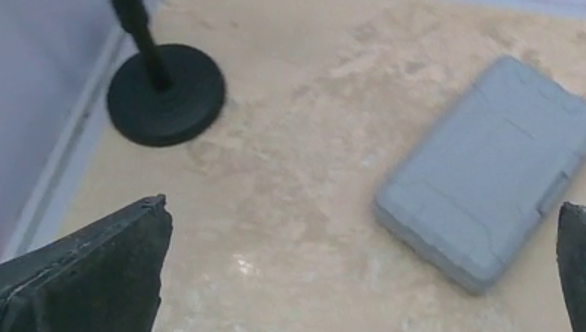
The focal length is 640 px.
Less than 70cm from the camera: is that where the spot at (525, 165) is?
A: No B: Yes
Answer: B
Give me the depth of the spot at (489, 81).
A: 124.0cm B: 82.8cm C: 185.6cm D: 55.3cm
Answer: D
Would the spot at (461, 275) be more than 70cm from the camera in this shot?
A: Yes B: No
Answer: B
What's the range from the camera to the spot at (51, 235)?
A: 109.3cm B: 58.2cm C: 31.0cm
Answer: B
